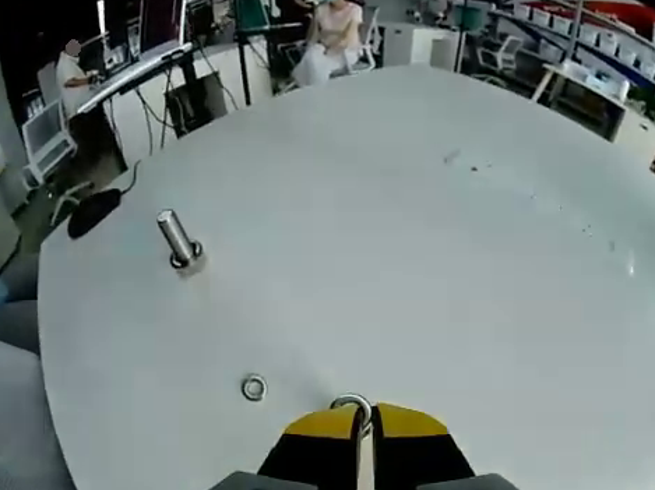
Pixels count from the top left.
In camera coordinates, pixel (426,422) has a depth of 7.7 cm.
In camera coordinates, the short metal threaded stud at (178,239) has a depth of 23.9 cm.
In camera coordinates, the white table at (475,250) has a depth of 25.9 cm.
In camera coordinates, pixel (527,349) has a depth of 18.4 cm.
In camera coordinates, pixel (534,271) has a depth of 23.6 cm.
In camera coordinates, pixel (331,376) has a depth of 19.0 cm.
